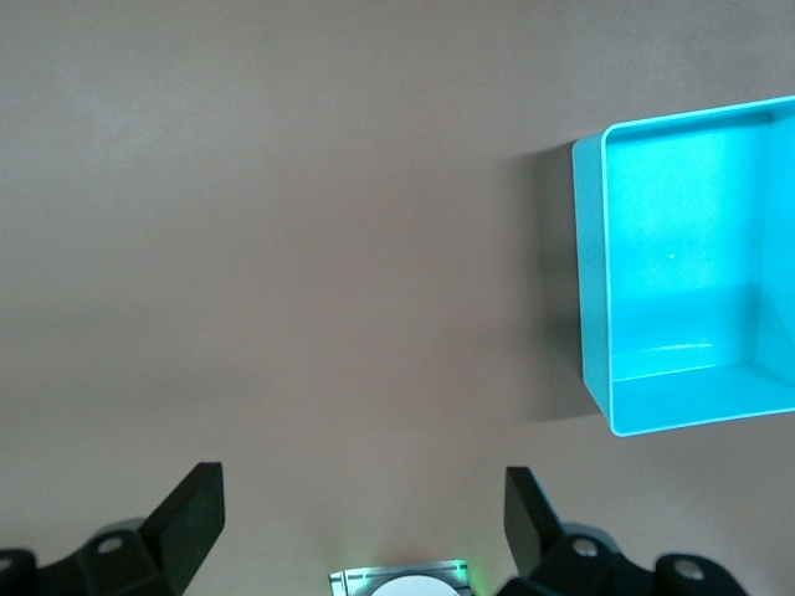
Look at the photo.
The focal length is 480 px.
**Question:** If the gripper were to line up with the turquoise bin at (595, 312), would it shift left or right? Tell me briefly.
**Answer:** I'd say right.

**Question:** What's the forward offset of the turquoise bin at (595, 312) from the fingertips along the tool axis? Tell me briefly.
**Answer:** 37 centimetres more.

